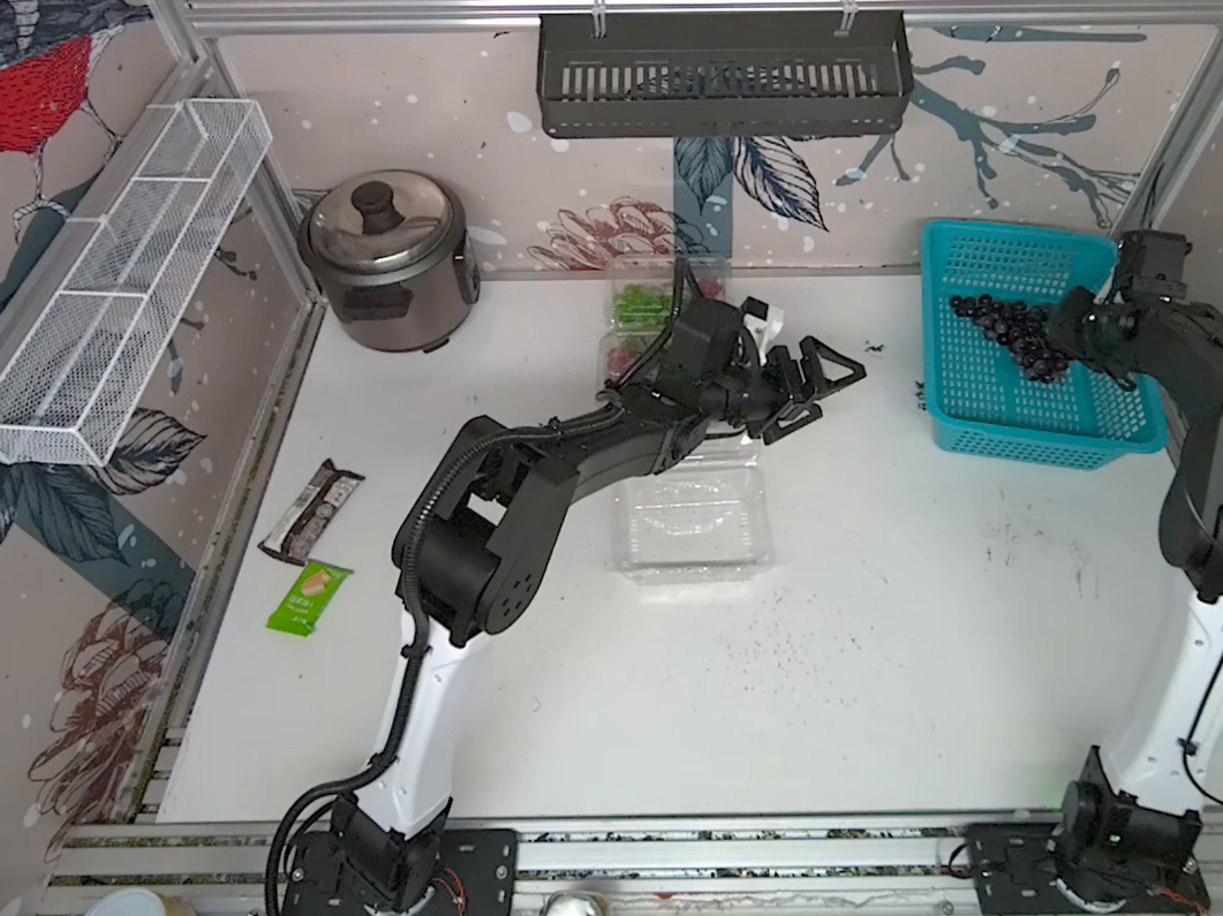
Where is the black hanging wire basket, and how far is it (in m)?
(603, 75), 0.957 m
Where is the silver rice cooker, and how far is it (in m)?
(393, 256), 1.014 m
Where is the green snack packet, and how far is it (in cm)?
(299, 610), 90.6 cm
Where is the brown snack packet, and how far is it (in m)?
(309, 515), 0.972 m
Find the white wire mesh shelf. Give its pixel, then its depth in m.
(187, 174), 0.912 m
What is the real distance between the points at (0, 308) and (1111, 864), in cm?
103.9
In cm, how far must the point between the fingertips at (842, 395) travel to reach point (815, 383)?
10.7
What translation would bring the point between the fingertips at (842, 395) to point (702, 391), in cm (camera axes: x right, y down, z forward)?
-15.9, -1.2, -12.4
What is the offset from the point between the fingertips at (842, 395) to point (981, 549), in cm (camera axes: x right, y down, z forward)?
16.5, 17.7, 2.8
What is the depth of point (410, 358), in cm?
114.4
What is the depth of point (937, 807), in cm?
79.1
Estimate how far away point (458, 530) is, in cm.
57.9
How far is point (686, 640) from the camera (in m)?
0.895
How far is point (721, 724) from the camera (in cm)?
84.0
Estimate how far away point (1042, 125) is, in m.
1.109
